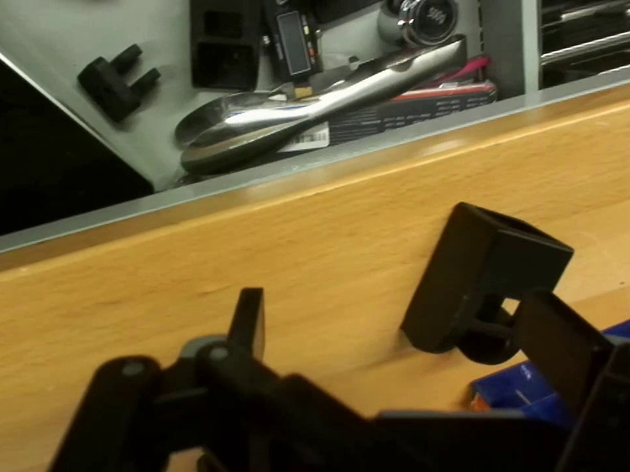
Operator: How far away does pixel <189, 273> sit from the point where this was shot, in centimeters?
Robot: Its depth is about 24.6 centimeters.
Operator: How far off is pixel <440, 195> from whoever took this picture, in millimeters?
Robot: It's roughly 259 millimeters from the lens.
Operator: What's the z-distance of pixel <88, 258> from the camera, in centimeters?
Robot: Around 23.2 centimeters.
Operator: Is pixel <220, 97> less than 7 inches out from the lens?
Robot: no
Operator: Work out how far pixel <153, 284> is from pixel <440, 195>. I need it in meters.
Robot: It's about 0.157 meters.
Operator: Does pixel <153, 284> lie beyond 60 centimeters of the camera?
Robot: no
